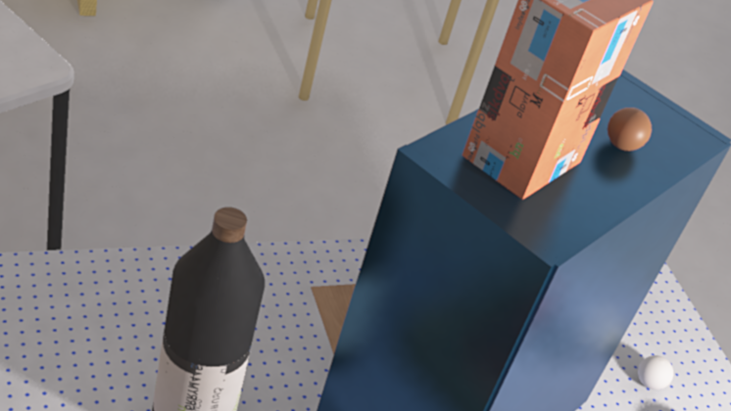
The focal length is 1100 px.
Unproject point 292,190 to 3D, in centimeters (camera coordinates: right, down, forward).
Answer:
(-16.4, -3.4, 248.2)

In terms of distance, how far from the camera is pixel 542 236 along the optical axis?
91.3 cm

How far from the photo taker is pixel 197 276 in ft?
3.294

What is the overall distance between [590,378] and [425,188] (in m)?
0.439

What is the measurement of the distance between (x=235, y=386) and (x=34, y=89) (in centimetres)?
90.9

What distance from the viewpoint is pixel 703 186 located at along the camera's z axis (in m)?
1.101

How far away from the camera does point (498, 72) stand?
2.982ft

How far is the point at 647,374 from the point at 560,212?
50.1 cm

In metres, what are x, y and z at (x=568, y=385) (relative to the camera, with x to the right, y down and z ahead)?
(0.223, 0.197, 1.205)

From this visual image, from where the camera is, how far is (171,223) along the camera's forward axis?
2.317 meters

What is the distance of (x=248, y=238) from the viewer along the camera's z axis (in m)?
2.335

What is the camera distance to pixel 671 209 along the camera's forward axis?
1.062m

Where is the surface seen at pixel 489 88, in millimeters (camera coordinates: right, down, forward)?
(103, -98, 921)

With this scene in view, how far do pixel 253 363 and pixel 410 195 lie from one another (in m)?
0.399

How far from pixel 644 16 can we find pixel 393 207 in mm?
271

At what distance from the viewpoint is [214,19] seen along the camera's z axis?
292.9 centimetres

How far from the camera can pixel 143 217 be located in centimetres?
231.1
